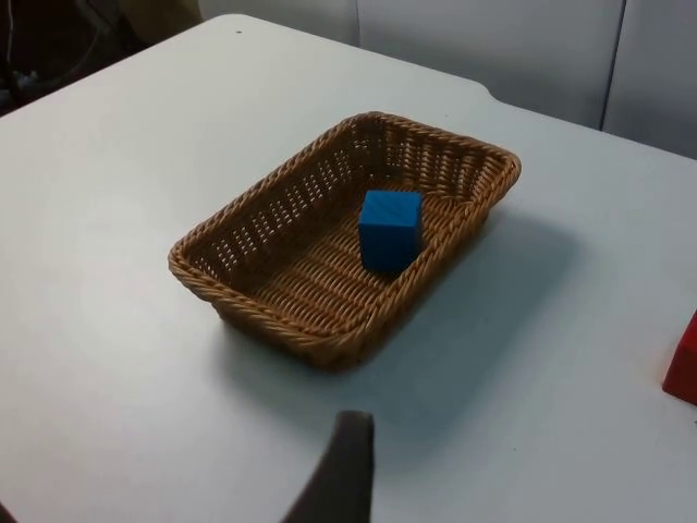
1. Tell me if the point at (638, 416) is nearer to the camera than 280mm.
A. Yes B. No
B. No
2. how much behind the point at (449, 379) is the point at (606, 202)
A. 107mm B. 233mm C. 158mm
C. 158mm
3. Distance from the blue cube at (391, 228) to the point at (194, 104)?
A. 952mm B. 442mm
B. 442mm
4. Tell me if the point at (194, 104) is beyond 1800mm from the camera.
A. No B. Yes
A. No
